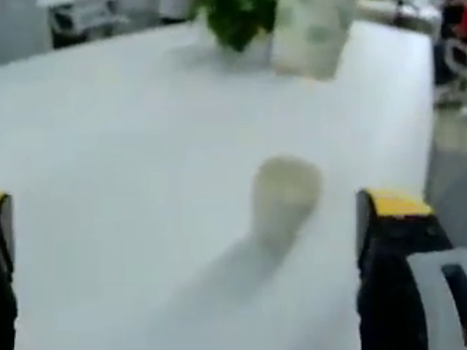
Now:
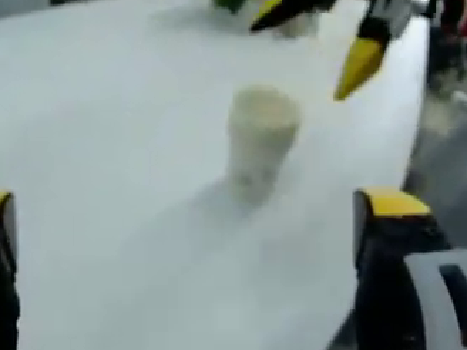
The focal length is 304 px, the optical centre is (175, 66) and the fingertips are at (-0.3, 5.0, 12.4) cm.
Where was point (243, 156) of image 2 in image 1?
[267, 222]
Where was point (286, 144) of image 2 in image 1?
[310, 208]
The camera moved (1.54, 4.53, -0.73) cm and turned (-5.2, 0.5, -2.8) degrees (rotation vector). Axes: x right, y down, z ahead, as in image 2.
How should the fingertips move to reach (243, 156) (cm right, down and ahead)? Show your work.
Same point in image 1: (267, 222)
Lens distortion: too large to triangulate
Depth by eye ≈ 28.3 cm
Right of the camera ≈ 6.6 cm
Down from the camera ≈ 8.8 cm
From the fingertips = (right, down, depth) − fingertips = (6.6, 8.8, 28.3) − (-0.3, 5.0, 12.4) = (6.9, 3.8, 15.9) cm
If I closed now, would that point be between the fingertips? no
